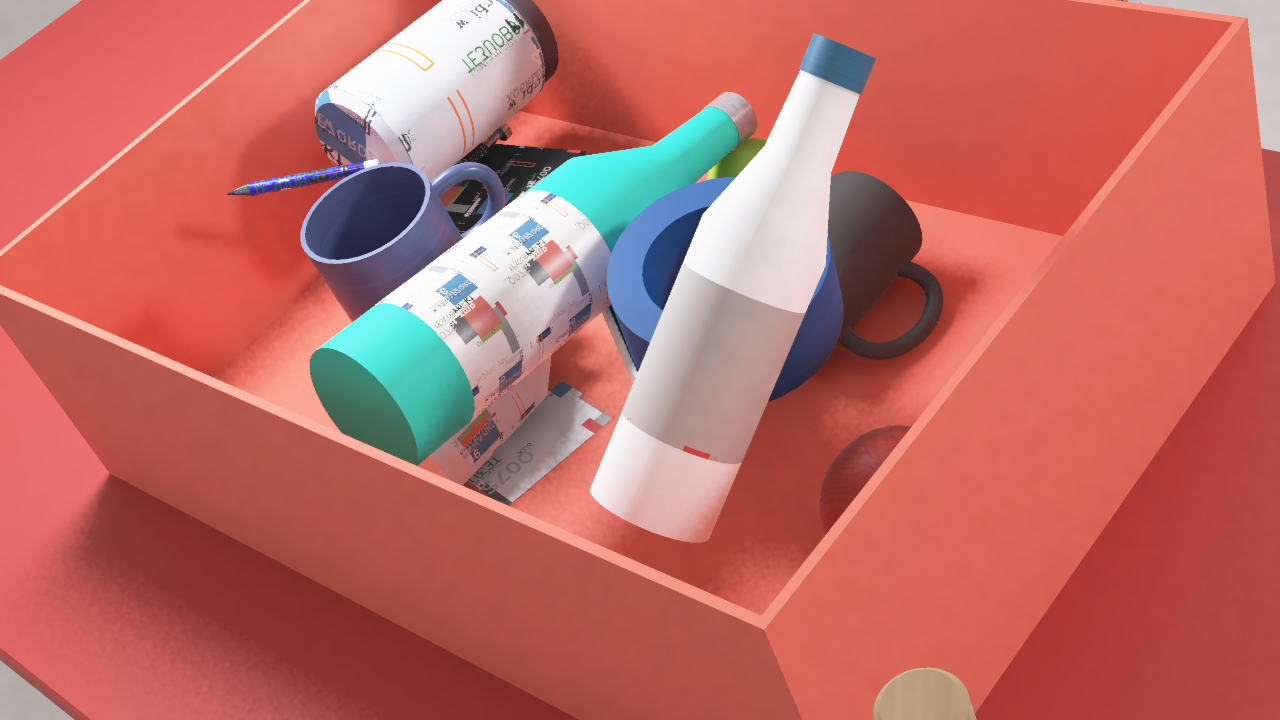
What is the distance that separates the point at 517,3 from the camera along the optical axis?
116.6cm

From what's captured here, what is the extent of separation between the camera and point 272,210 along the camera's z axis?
1.19 m

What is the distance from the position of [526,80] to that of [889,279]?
0.30 m

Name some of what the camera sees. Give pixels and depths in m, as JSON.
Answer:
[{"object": "mug", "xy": [379, 219], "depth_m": 1.060}, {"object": "bolt", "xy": [487, 146], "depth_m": 1.200}]

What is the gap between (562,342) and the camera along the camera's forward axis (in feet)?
3.05

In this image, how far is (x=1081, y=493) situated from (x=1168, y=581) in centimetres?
5.7

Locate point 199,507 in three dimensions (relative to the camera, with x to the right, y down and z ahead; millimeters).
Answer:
(-264, 88, 1068)

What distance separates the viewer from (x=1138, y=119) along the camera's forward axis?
0.93 m

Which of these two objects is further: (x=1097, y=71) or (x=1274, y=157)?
(x=1274, y=157)

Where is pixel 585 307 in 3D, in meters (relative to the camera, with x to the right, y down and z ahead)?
(-0.028, -0.027, 0.927)

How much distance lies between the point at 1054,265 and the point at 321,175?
0.52m

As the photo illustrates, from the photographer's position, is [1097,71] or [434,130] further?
[434,130]

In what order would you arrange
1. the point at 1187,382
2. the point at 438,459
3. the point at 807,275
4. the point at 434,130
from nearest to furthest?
the point at 807,275 < the point at 1187,382 < the point at 438,459 < the point at 434,130

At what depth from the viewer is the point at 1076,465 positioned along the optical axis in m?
0.83

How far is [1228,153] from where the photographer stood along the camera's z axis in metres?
0.87

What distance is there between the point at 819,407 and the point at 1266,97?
1791 mm

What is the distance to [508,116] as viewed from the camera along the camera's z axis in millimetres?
1175

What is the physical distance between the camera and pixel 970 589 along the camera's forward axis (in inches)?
30.79
